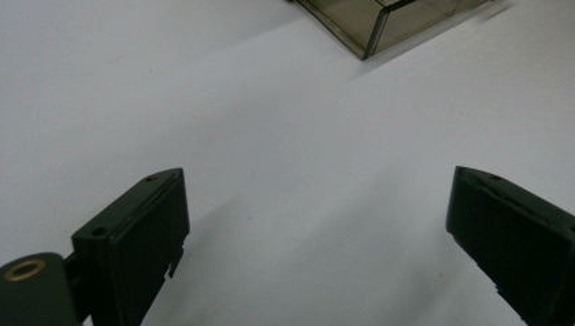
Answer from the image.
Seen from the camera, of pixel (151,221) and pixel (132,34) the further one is pixel (132,34).
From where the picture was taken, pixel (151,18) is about 7.1 inches away.
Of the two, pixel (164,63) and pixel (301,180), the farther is pixel (164,63).
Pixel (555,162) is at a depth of 5.4 inches.
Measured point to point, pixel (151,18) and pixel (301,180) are 5.5 inches apart.
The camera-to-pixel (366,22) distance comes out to 6.2 inches.
